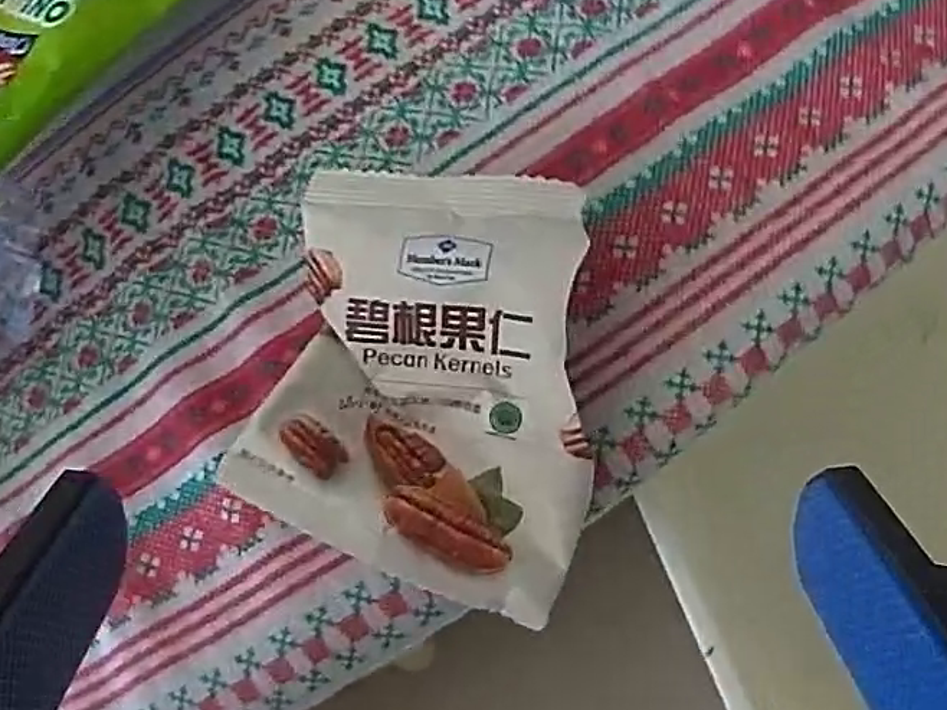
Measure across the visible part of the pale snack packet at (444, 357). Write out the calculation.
Actual span ~ 9.1 cm
Endpoints: (379, 567), (500, 178)
Span in the image = sqrt((500 - 379)**2 + (567 - 178)**2) = 407 px
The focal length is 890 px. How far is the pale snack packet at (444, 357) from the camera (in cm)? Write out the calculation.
Depth = focal length * actual span / span in the image = 890 * 9.1 / 407 = 19.9 cm
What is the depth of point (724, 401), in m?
0.20
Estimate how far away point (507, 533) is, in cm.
18.1
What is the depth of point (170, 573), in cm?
20.8
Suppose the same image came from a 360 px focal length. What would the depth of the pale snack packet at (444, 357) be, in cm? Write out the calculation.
Depth = focal length * actual span / span in the image = 360 * 9.1 / 407 = 8.0 cm
